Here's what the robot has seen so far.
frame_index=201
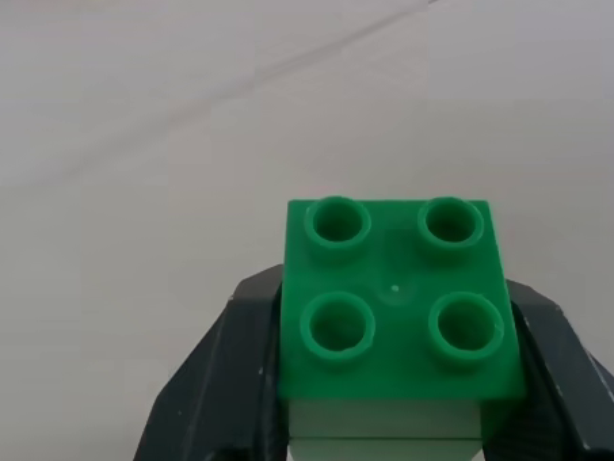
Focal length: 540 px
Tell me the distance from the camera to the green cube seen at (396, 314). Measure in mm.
Roughly 72 millimeters.
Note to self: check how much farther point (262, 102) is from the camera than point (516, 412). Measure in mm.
The gap is 157 millimeters.
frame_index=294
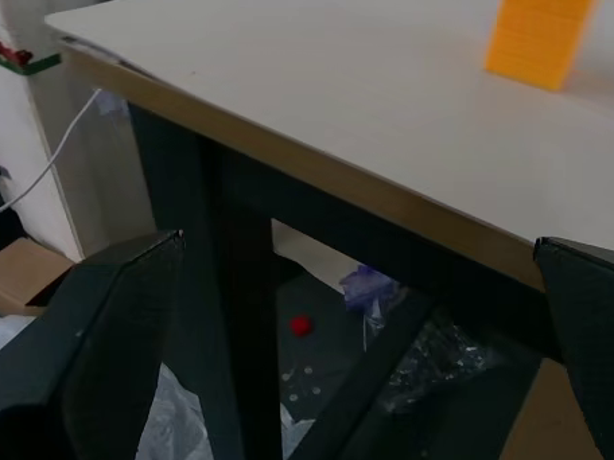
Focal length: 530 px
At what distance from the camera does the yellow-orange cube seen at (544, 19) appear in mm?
I'd estimate 203 millimeters.
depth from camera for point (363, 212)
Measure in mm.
Point (363, 212) sits about 206 millimeters away.
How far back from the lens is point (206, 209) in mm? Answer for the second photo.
Depth: 267 millimeters.
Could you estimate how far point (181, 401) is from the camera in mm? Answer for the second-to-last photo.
It's about 62 millimeters away.
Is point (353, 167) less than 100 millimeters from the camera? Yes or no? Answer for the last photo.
no
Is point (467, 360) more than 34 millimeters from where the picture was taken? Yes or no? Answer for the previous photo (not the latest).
yes
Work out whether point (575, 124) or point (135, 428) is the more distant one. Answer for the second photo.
My answer is point (575, 124).
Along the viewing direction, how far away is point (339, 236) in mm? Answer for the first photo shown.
It's about 83 millimeters away.
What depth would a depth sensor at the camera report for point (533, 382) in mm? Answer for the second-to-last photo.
About 64 millimeters from the camera.
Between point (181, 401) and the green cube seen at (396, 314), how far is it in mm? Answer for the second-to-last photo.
Around 30 millimeters, point to point.
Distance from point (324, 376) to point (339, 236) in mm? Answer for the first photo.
About 23 millimeters apart.
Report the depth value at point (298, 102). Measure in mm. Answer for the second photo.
Maybe 215 millimeters.
